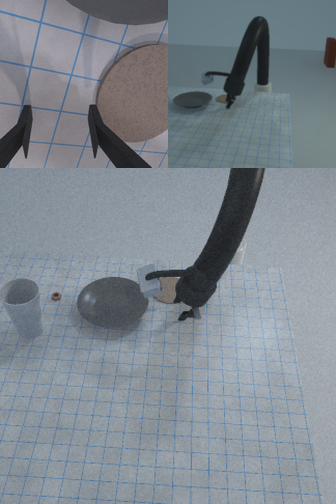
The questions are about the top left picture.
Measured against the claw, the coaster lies right.
